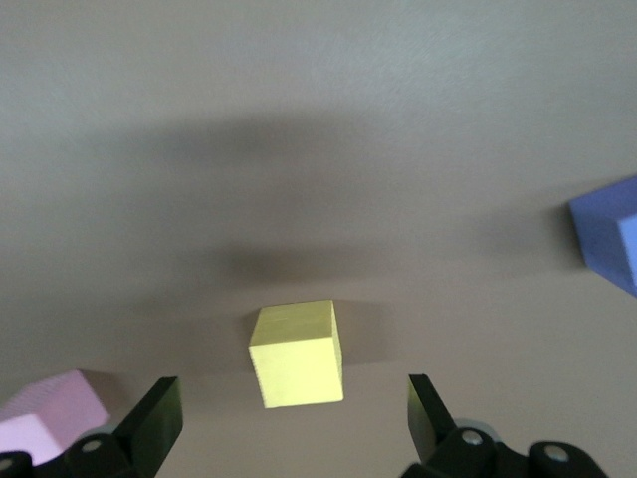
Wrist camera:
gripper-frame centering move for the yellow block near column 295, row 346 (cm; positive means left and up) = 1, -3
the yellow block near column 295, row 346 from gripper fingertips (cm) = 12
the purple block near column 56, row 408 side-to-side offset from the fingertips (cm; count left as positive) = 22
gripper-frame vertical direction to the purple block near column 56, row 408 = down
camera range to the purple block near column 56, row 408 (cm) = 34
